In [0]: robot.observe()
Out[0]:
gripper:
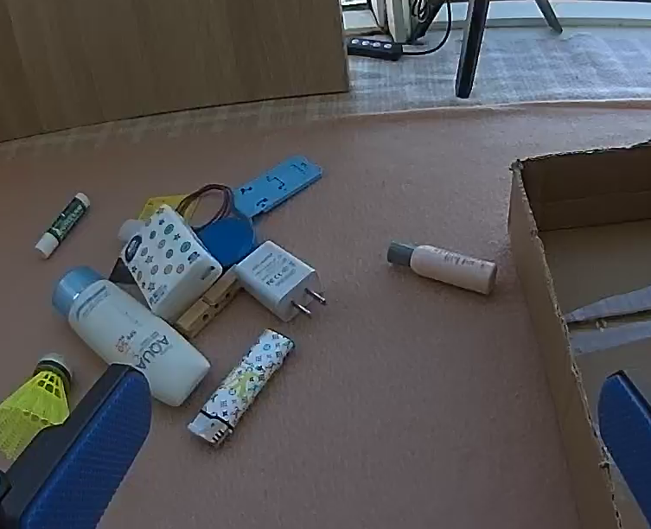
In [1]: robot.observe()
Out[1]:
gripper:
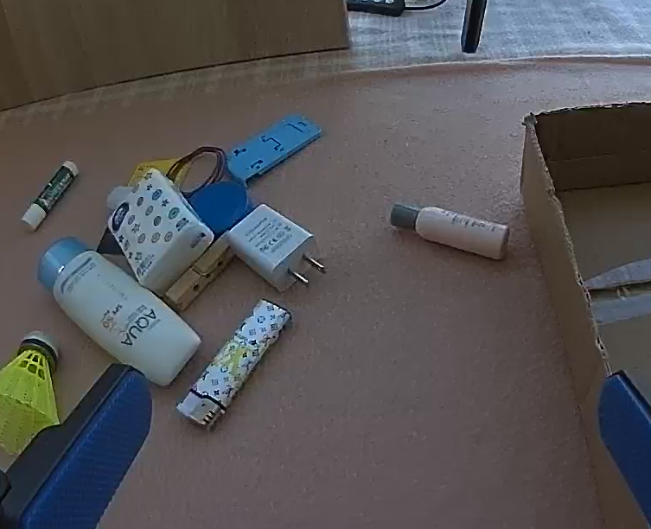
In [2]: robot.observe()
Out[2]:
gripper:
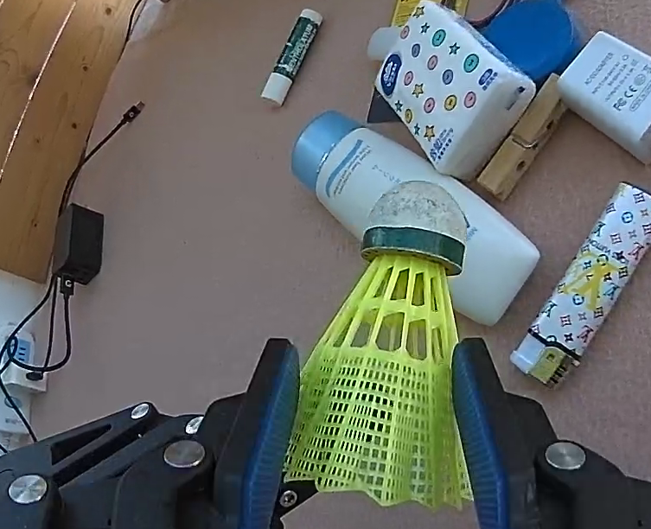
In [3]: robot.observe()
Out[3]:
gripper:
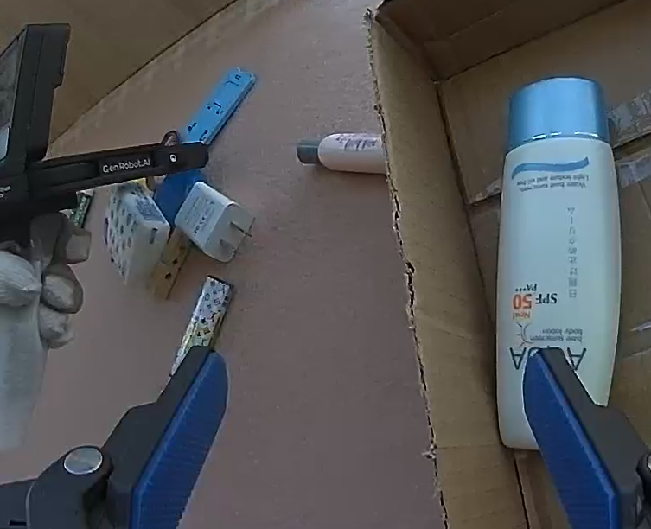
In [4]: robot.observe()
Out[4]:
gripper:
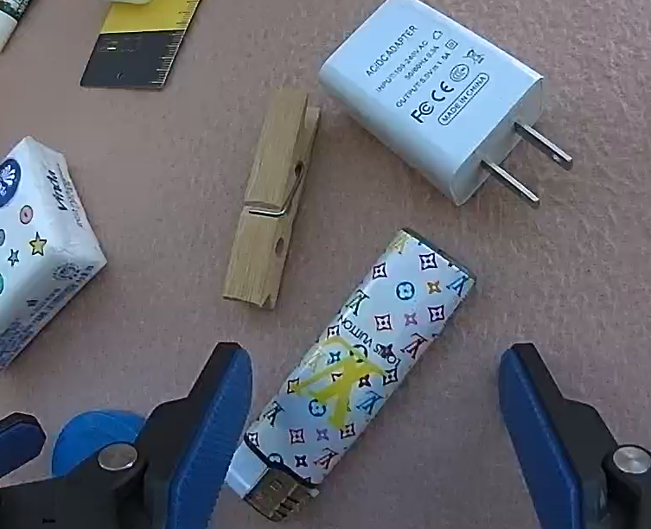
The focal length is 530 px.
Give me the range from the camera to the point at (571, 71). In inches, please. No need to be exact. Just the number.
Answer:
5
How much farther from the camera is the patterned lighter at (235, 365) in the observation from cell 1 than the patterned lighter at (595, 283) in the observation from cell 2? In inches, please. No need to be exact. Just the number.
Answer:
4
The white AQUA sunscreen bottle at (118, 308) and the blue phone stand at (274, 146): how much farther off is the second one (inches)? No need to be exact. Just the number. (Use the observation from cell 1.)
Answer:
4
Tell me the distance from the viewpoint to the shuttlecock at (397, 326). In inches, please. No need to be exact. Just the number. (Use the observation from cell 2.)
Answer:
5
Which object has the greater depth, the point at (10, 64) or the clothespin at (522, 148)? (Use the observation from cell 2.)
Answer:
point at (10, 64)
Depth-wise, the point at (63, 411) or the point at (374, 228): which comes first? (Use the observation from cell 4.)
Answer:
point at (374, 228)
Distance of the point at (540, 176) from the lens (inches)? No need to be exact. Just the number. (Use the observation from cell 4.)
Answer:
5
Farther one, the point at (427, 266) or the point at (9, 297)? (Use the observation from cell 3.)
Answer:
point at (9, 297)
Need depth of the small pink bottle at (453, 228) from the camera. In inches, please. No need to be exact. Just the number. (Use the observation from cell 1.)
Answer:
12
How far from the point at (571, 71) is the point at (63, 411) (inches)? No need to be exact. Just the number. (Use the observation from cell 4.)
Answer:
8
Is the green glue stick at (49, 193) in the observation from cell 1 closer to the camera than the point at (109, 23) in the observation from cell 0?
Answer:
yes
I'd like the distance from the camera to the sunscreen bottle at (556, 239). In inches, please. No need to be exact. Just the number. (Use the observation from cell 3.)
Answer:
7
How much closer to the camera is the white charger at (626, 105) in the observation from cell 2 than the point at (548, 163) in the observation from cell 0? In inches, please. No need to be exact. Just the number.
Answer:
6
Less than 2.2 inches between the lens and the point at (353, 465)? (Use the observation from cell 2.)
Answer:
no
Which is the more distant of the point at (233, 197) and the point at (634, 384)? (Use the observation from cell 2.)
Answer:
point at (233, 197)
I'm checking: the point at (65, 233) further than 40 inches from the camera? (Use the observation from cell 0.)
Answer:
no
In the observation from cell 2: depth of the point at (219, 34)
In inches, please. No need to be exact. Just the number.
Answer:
18
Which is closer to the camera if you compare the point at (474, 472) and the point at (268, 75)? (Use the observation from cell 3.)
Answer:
point at (474, 472)
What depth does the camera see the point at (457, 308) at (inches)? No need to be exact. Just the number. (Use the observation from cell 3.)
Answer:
8
